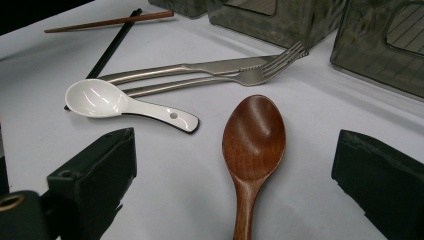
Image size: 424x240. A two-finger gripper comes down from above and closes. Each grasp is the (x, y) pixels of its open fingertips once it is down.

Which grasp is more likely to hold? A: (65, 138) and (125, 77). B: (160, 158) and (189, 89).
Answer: A

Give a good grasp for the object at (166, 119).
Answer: [[116, 131], [145, 96]]

